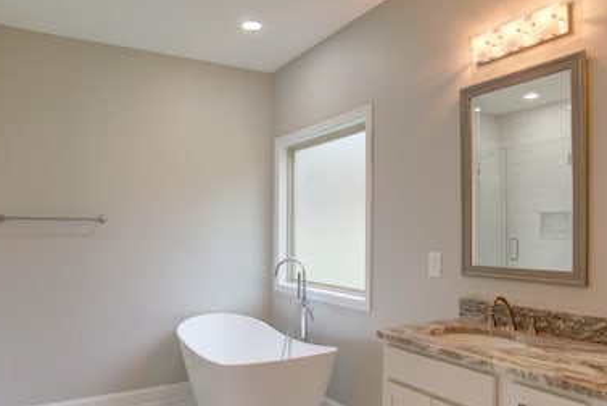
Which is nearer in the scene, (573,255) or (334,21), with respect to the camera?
(573,255)

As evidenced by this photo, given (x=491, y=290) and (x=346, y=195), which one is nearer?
(x=491, y=290)

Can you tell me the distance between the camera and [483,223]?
2.37 metres

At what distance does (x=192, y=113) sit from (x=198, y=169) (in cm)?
46

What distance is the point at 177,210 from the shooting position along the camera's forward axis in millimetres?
3985

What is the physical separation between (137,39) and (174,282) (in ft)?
6.08

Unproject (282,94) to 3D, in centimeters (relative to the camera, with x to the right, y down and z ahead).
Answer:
(-17, -91, 424)

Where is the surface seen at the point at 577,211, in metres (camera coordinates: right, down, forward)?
(1.10, 0.04, 1.95)

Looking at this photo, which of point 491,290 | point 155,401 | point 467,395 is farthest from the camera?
point 155,401

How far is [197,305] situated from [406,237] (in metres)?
1.98

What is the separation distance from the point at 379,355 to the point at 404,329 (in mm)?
971

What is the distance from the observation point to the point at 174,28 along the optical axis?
3.51m

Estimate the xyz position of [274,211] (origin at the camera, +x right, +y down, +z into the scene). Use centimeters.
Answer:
(-25, 9, 429)

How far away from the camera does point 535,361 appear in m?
1.60

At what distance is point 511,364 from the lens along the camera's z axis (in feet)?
5.14

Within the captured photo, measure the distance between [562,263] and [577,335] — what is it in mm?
296

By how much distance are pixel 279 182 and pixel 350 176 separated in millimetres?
854

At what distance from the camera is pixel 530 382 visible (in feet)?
4.96

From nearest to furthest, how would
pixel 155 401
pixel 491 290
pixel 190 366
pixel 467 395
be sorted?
pixel 467 395 < pixel 491 290 < pixel 190 366 < pixel 155 401

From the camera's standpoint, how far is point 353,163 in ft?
11.7

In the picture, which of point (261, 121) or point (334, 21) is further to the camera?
point (261, 121)

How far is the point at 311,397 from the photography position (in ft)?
9.16

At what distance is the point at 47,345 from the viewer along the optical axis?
348 centimetres
